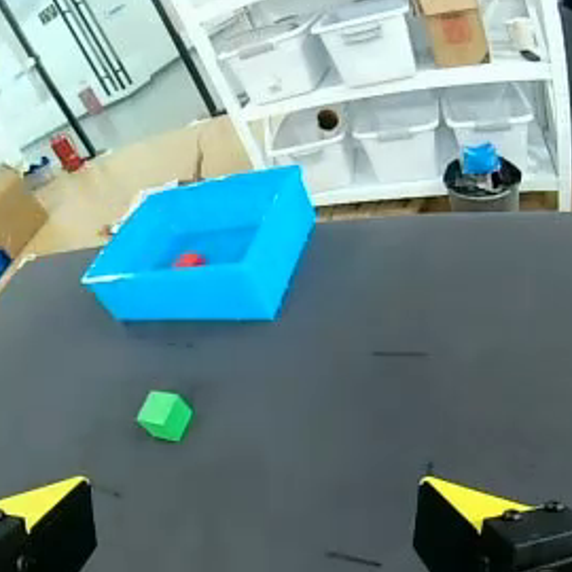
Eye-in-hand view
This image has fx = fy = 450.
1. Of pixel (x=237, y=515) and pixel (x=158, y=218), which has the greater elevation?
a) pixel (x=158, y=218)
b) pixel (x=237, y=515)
a) pixel (x=158, y=218)
